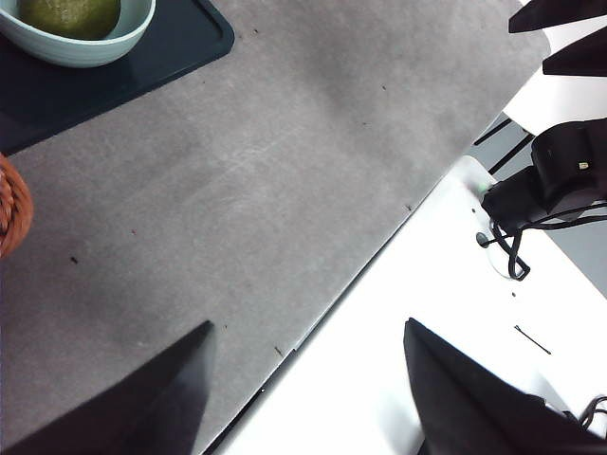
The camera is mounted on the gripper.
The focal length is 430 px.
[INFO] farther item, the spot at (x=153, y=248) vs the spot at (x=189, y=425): The spot at (x=153, y=248).
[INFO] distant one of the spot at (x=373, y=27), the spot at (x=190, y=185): The spot at (x=373, y=27).
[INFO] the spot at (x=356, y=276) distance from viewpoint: 39.8 centimeters.
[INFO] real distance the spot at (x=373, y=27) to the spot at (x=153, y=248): 41.9 centimeters.
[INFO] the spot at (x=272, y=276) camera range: 35.5 centimeters.
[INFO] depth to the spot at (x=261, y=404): 31.2 centimeters.
